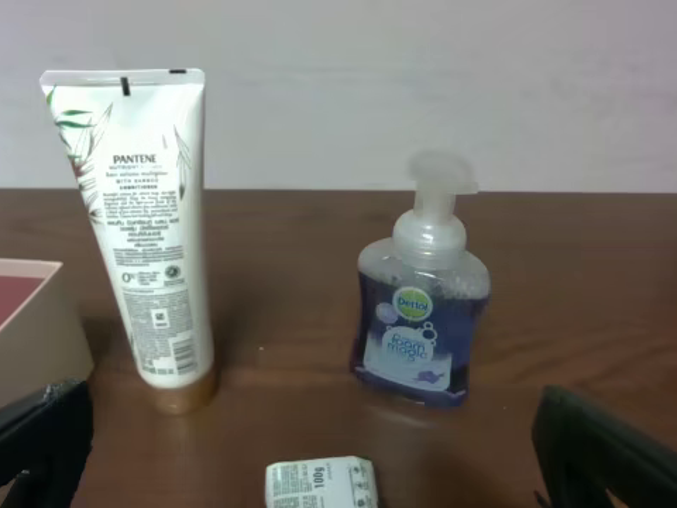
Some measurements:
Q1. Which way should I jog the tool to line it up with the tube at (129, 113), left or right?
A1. Left, judging by the image.

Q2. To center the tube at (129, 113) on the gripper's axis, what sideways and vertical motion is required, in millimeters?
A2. Move 87 mm left and 41 mm up.

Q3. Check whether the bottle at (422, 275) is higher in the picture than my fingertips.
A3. Yes.

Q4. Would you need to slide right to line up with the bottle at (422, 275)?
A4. yes

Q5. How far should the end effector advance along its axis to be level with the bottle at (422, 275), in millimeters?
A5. The bottle at (422, 275): 169 mm.

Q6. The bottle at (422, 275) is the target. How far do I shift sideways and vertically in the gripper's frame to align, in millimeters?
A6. Go 67 mm right and 54 mm down.

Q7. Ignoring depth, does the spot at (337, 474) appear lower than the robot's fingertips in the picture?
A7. Yes.

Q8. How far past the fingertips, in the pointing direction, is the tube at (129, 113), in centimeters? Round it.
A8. 15 cm from the fingertips.

